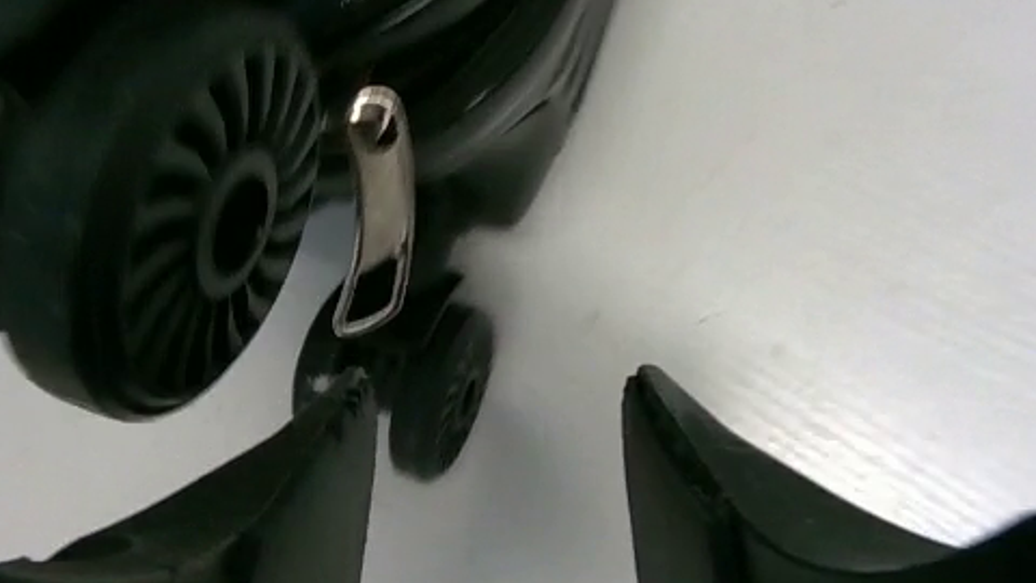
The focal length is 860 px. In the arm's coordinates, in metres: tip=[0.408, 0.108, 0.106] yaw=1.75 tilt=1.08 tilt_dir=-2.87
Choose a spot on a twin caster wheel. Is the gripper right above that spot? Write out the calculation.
Twin caster wheel: pixel (115, 223)
Spot straight below the gripper: (546, 414)
Offset right in the image ~ -0.024 m
Offset up in the image ~ 0.013 m
Image right, in the arm's axes = (cos(yaw), sin(yaw)) = (cos(1.75), sin(1.75)) = (-0.178, 0.984)
Image up, in the arm's axes = (-sin(yaw), cos(yaw)) = (-0.984, -0.178)
Move = offset right * image right + offset up * image up = -0.024 * (-0.178, 0.984) + 0.013 * (-0.984, -0.178) = (-0.009, -0.026) m
Target = tip + move = (0.408, 0.108) + (-0.009, -0.026) = (0.399, 0.082) m
Distance to move = sqrt((-0.009)**2 + (-0.026)**2) = 0.028 m
Lined up (within 0.02 m)? 0.028 >= 0.02, so no
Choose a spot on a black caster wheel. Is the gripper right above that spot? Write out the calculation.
Black caster wheel: pixel (158, 184)
Spot straight below the gripper: (546, 414)
Offset right in the image ~ -0.022 m
Offset up in the image ~ 0.018 m
Image right, in the arm's axes = (cos(yaw), sin(yaw)) = (cos(1.75), sin(1.75)) = (-0.178, 0.984)
Image up, in the arm's axes = (-sin(yaw), cos(yaw)) = (-0.984, -0.178)
Move = offset right * image right + offset up * image up = -0.022 * (-0.178, 0.984) + 0.018 * (-0.984, -0.178) = (-0.014, -0.025) m
Target = tip + move = (0.408, 0.108) + (-0.014, -0.025) = (0.394, 0.083) m
Distance to move = sqrt((-0.014)**2 + (-0.025)**2) = 0.029 m
Lined up (within 0.02 m)? 0.029 >= 0.02, so no
